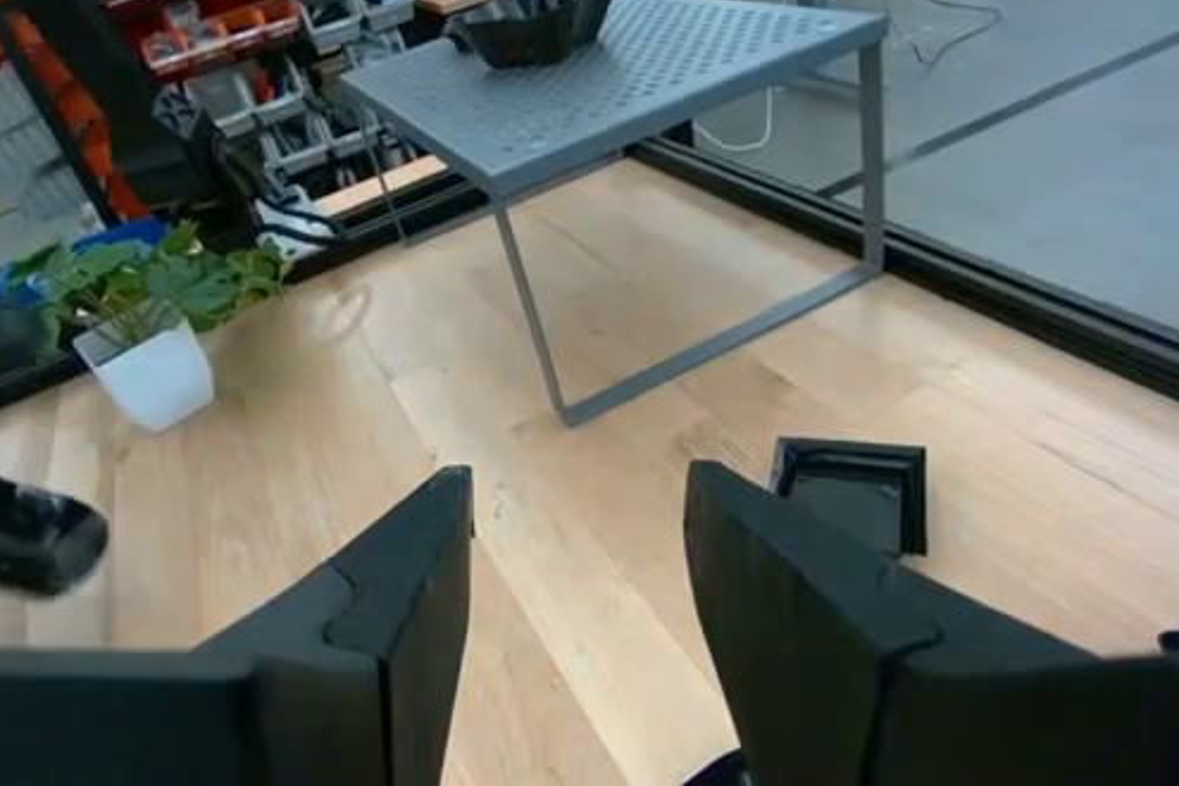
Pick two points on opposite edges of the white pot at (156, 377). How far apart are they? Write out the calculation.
Real size ≈ 6.6 cm
Edge pixels: (107, 392), (195, 334)
Size in pixels = sqrt((195 - 107)^2 + (392 - 334)^2) = 105 px
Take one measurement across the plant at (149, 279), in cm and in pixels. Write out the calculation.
Real size ≈ 6.1 cm
Edge pixels: (143, 243), (158, 333)
Size in pixels = sqrt((158 - 143)^2 + (333 - 243)^2) = 91 px
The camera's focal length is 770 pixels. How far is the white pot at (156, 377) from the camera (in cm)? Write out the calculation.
Distance from the camera = focal length * real size / size in pixels = 770 * 6.6 / 105 = 48.4 cm
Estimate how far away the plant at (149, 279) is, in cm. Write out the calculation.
Distance from the camera = focal length * real size / size in pixels = 770 * 6.1 / 91 = 51.6 cm
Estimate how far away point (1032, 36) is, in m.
2.890
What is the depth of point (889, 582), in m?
0.069
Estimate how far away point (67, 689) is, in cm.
3.4
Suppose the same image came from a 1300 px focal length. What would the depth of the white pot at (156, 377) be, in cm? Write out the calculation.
Distance from the camera = focal length * real size / size in pixels = 1300 * 6.6 / 105 = 81.7 cm
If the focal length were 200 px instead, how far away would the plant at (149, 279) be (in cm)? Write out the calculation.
Distance from the camera = focal length * real size / size in pixels = 200 * 6.1 / 91 = 13.4 cm
